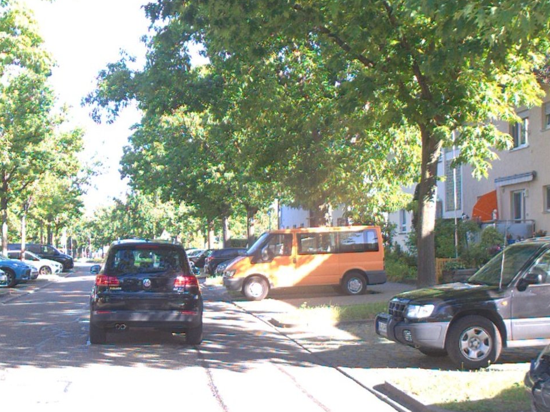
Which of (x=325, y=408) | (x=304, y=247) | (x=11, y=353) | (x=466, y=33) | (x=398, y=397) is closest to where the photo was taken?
(x=325, y=408)

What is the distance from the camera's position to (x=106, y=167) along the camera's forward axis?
77543mm

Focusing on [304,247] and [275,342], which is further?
[304,247]

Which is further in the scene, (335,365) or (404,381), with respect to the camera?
(335,365)

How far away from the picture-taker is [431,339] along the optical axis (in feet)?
38.6

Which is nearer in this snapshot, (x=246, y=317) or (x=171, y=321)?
(x=171, y=321)

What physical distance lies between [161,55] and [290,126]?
6.01 metres

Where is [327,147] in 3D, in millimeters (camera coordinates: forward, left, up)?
(28928, -1598, 1704)

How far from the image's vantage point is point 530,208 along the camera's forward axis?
3502cm

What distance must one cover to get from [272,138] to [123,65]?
17.2ft

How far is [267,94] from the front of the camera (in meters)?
28.2

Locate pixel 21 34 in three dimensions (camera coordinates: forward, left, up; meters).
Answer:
(24.56, 6.80, 4.38)

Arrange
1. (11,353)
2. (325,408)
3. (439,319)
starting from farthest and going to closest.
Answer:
1. (11,353)
2. (439,319)
3. (325,408)

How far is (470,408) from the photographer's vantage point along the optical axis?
8631 millimetres

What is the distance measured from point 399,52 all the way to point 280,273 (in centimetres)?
1031

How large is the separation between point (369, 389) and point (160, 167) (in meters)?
43.8

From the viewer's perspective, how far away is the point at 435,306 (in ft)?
38.9

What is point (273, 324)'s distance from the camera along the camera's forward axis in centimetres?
1881

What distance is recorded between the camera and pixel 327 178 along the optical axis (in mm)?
29371

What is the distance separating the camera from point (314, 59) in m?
28.7

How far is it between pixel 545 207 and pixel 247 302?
534 inches

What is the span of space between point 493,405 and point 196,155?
138ft

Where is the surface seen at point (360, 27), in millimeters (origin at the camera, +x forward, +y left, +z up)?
(16593, -1475, 2965)
